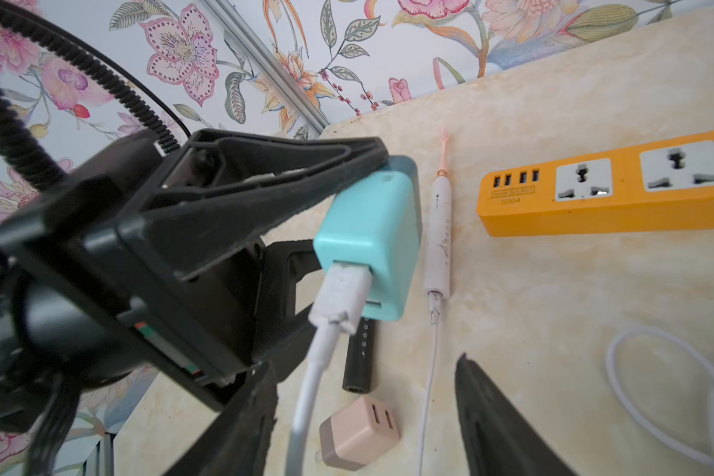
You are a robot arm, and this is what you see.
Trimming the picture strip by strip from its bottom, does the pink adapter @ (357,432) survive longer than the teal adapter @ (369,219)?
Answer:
no
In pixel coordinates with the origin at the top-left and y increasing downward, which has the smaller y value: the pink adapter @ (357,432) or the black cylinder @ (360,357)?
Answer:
the black cylinder
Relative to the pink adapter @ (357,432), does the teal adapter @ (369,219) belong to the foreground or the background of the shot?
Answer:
the foreground
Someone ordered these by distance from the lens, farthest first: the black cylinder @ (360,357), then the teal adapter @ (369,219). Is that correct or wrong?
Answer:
correct
